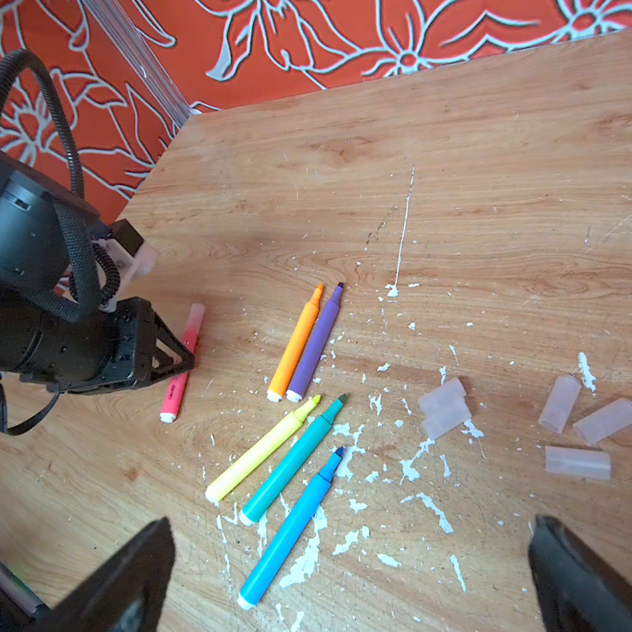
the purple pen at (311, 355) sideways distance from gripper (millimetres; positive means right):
-44
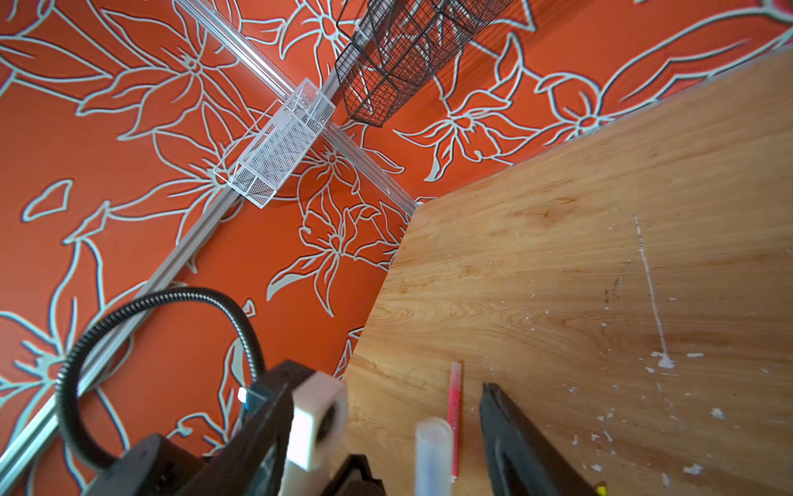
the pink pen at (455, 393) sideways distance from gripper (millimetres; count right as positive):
+93
